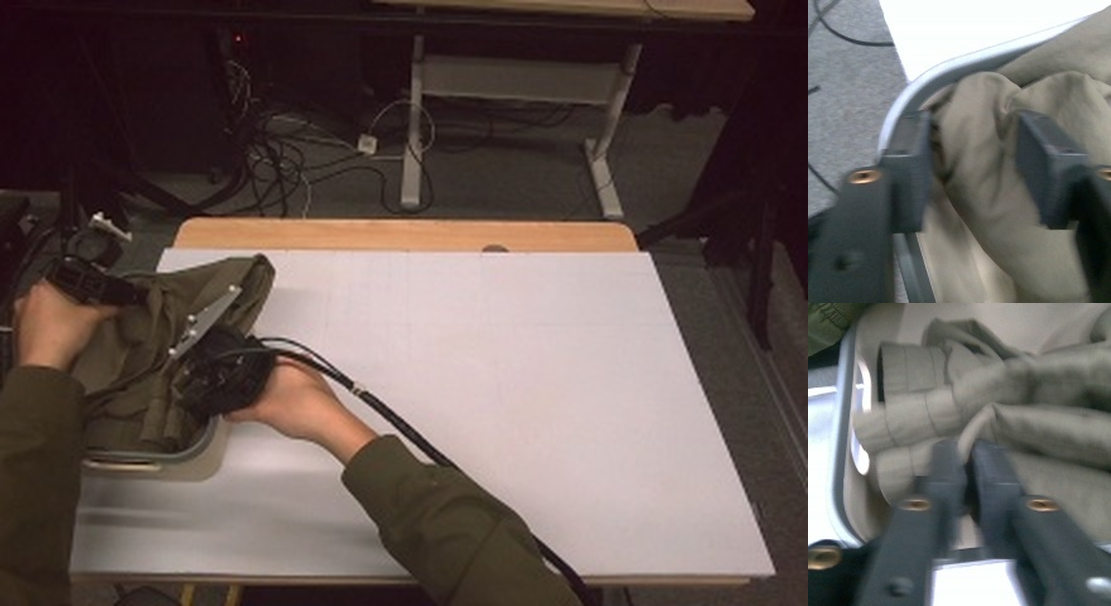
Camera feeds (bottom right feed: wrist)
How far off is the surface at [816, 481] from whoever took this picture? A rough figure will do. approximately 9 inches
Using depth, how far is the surface at [1004, 584] from the surface at [823, 509]? A rough figure will do. approximately 6 inches
Pick the farther one: the surface at [965, 594] or the surface at [814, 499]. the surface at [814, 499]
What's the difference between how far the surface at [823, 509] is and how far the surface at [1004, 584] is from the camera? A rough figure will do. approximately 1 inch
